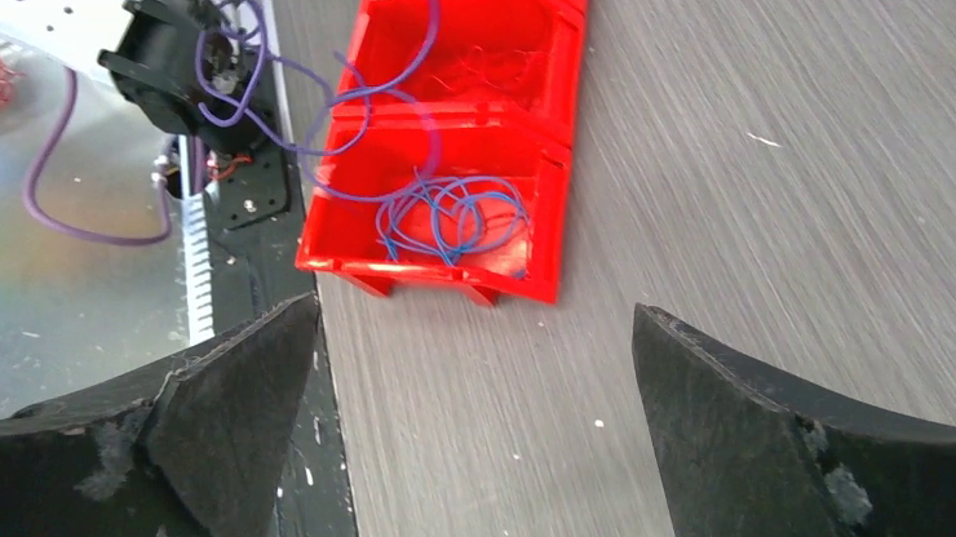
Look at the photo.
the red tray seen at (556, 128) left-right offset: 6 cm right
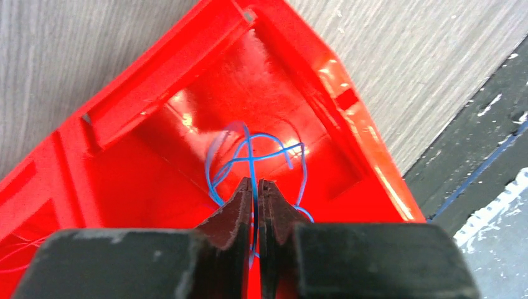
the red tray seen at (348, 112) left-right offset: 3 cm right
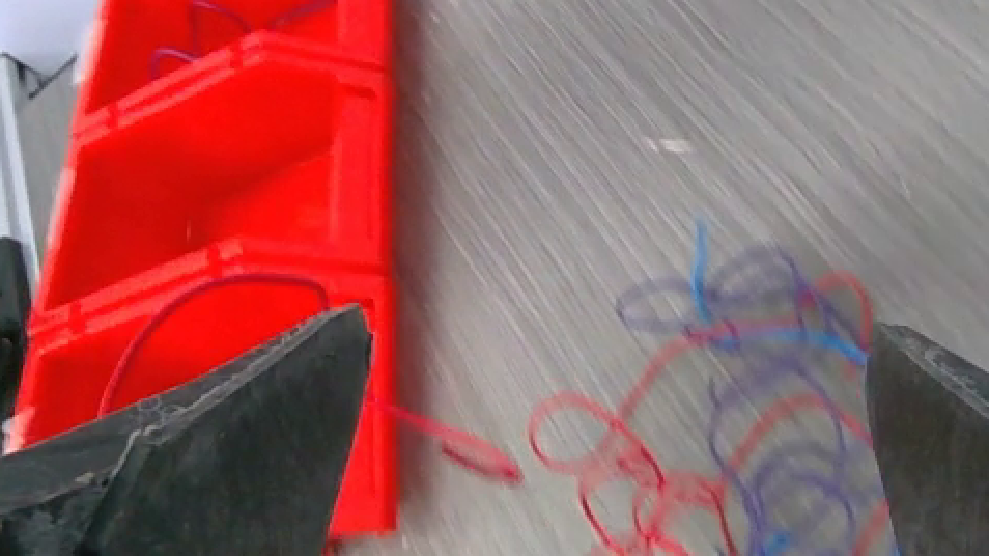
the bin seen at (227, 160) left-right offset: 23 cm left
